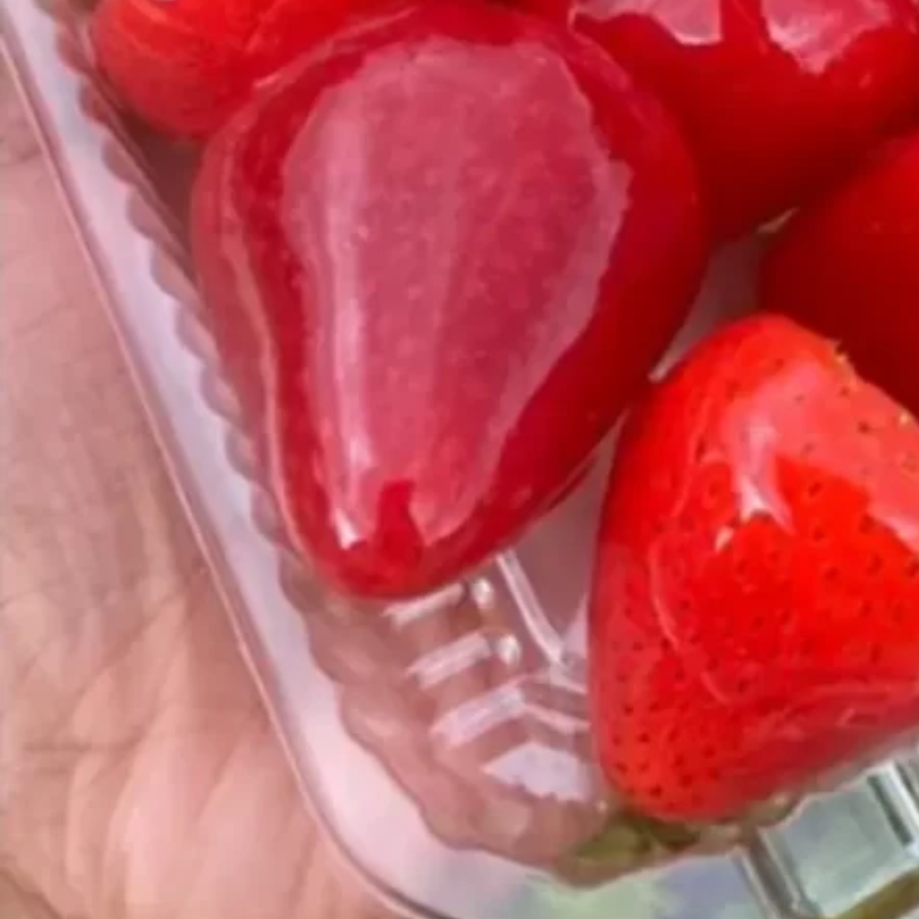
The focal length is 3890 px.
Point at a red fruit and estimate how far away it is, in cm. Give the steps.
Location: (440, 280)
Endpoints: (351, 592), (517, 17)
Apparent size = √((517 − 351)² + (592 − 17)²) = 598 px
Physical size ≈ 4.5 cm
Depth = focal length × physical size / apparent size = 3890 × 4.5 / 598 = 29.3 cm
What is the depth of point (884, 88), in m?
0.317
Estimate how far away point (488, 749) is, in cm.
31.2
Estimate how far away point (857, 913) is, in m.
0.313
